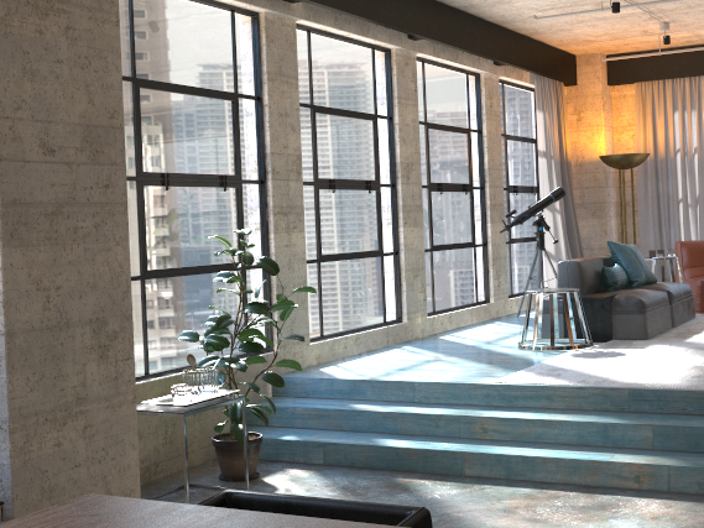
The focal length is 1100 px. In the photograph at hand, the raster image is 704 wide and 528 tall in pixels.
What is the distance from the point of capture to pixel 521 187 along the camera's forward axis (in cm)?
1323

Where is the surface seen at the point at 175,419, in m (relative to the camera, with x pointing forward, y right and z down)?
(7.05, -1.14, 1.00)

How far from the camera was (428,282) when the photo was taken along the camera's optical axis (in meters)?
10.8

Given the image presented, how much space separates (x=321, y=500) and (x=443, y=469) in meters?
3.58

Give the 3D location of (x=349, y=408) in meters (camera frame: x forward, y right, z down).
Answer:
(7.42, -0.02, 0.97)

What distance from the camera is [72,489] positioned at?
5.38m

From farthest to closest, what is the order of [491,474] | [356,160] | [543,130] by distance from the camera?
1. [543,130]
2. [356,160]
3. [491,474]

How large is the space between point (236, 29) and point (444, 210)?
3904mm

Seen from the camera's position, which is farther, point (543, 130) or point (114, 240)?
point (543, 130)

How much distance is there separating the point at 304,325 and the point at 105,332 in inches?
120

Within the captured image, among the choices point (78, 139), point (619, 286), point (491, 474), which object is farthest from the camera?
point (619, 286)

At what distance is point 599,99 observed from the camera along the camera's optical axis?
1432 centimetres

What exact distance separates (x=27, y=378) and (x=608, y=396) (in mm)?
3599

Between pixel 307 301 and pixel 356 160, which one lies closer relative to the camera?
pixel 307 301

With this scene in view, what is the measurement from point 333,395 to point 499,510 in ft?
7.26

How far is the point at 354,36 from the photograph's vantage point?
9330mm

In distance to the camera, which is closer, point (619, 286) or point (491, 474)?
point (491, 474)

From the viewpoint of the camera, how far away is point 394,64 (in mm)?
10092

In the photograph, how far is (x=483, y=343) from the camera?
9713 millimetres

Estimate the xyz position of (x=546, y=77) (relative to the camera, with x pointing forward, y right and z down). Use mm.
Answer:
(13460, 2378, -2292)

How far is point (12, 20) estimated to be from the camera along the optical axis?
508cm

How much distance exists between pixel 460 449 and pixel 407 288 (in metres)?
3.62

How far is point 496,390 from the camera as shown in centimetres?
725
